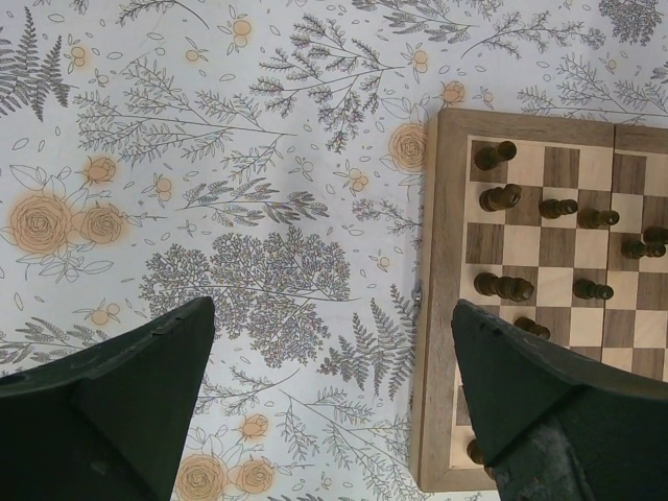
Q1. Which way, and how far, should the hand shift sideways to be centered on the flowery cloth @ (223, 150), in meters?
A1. Left 0.082 m

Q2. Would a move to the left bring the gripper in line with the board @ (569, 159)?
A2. No

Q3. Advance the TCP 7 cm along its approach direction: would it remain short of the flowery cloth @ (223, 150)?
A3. Yes

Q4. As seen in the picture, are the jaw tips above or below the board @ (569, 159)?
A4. Below

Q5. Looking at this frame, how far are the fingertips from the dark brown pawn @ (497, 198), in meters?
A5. About 0.182 m

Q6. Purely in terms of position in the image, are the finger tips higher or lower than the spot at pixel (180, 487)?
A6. Higher

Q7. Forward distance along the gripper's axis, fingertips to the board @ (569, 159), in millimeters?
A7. About 177 mm

